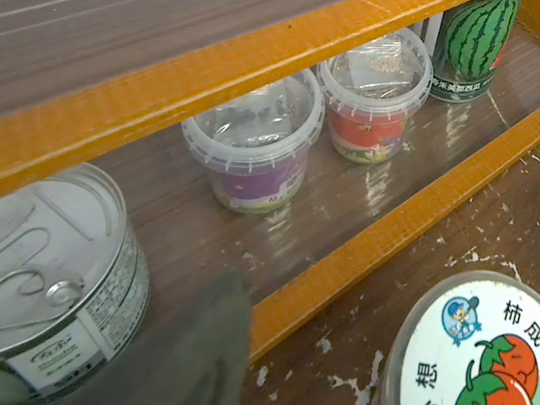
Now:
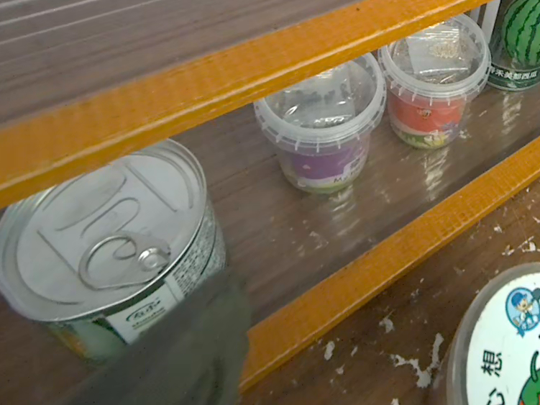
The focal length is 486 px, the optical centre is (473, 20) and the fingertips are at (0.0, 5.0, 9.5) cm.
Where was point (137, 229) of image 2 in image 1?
[45, 261]
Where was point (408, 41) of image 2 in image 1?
[349, 55]
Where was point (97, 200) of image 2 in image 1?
out of view
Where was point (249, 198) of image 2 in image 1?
[176, 222]
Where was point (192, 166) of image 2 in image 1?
[111, 191]
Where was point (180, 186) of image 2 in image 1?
[97, 213]
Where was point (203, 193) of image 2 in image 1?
[122, 219]
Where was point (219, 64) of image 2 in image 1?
[136, 85]
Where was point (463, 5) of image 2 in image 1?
[404, 19]
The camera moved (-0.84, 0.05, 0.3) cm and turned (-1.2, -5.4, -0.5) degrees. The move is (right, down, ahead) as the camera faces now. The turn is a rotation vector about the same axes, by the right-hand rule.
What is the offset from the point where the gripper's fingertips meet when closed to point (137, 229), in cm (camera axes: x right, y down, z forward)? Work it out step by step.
Same point in image 1: (45, 261)
Lens distortion: small
Corrected for the turn = (45, 261) rotated by (1.2, 5.4, 0.5) degrees = (122, 228)
Disparity in x = 122 − 137 = -15 px
Pixels from centre = 122 − 473 = -351 px
Depth = (focal length × move right − pixels from centre × move ahead) ÷ disparity = (486 × (-0.84) − (-351) × 0.3) ÷ (-15) = (-408.24 − (-105.3)) ÷ (-15) = -302.94 ÷ (-15) = 20.2 cm
Right of the camera ≈ -14.0 cm
Down from the camera ≈ 8.1 cm
From the fingertips = (right, down, depth) − fingertips = (-14.0, 8.1, 20.2) − (0.0, 5.0, 9.5) = (-14.0, 3.1, 10.7) cm
Between the fingers? no
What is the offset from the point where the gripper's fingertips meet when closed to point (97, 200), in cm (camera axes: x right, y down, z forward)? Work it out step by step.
Same point in image 1: out of view, so can't triangulate
Depth ≈ 20.9 cm
Right of the camera ≈ -16.2 cm
Down from the camera ≈ 7.3 cm
From the fingertips = (right, down, depth) − fingertips = (-16.2, 7.3, 20.9) − (0.0, 5.0, 9.5) = (-16.2, 2.3, 11.4) cm
Between the fingers? no
